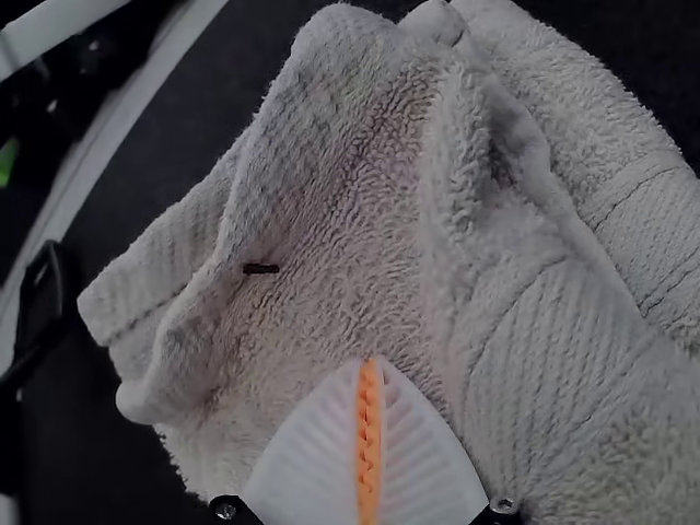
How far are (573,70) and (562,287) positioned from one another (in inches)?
1.71

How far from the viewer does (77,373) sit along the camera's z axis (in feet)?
1.000

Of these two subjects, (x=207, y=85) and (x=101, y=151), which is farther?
(x=101, y=151)

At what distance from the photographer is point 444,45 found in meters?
0.110

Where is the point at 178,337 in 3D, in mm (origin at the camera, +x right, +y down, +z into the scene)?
(-40, 14, 128)

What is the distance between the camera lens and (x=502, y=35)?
0.369ft

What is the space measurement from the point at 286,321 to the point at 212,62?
0.246 meters

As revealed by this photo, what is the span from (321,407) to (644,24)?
0.112m

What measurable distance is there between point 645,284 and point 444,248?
0.036 metres

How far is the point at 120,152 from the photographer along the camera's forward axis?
0.408 m

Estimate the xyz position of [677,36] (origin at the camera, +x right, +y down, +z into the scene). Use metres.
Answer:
(0.072, -0.053, 0.106)

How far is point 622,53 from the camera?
0.117 m

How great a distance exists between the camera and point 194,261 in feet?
0.429

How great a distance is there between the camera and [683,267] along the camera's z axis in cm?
8.6

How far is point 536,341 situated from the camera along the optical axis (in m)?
0.092

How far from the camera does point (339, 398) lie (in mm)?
111

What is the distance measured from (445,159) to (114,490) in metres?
0.201

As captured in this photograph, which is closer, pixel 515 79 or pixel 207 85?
pixel 515 79

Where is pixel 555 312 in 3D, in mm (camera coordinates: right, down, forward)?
(31, 6, 92)

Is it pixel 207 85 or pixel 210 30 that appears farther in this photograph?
pixel 210 30

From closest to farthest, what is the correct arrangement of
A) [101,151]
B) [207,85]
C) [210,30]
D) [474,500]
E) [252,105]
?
[474,500] → [252,105] → [207,85] → [210,30] → [101,151]

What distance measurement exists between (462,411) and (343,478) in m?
0.024

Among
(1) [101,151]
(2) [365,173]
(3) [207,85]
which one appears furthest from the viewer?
(1) [101,151]
